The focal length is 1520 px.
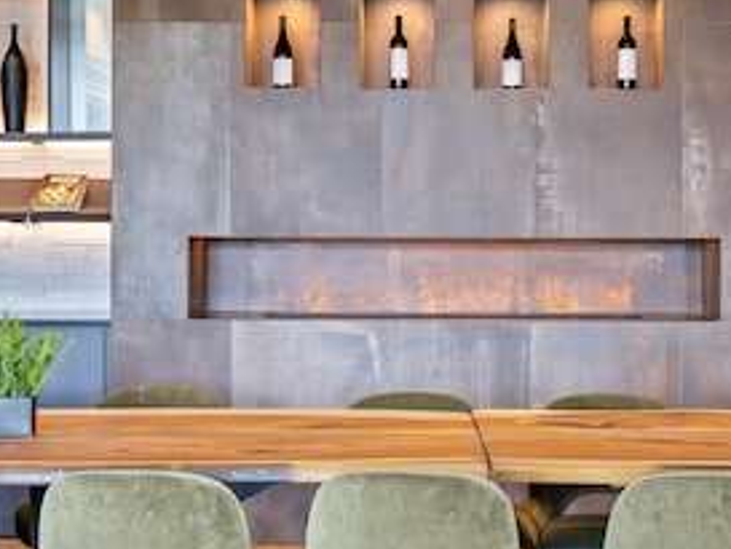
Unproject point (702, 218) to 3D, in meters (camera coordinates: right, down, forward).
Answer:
(1.38, -0.23, 6.16)

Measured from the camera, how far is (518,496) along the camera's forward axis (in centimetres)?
622

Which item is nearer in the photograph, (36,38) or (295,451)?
(295,451)

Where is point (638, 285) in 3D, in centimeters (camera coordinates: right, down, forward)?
(119, 5, 654)

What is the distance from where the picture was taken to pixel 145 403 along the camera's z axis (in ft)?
15.5

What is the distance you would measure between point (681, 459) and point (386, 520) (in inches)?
30.2

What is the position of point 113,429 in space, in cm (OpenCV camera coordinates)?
(-66, 41, 403)

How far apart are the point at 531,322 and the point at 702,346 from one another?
71 cm

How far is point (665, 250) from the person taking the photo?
6.53 metres

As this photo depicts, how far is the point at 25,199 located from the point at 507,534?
163 inches

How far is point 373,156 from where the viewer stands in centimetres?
622

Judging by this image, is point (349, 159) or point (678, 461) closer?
point (678, 461)

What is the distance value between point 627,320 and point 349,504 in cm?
327

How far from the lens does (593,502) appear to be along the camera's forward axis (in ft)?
20.3

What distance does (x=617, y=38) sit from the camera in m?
6.49

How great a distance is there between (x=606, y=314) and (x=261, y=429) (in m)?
2.87

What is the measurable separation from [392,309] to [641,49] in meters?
1.55

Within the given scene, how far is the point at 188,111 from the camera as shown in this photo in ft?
20.4

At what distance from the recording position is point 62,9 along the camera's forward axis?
6.84 m

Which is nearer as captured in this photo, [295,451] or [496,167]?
[295,451]

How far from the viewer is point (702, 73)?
6118mm
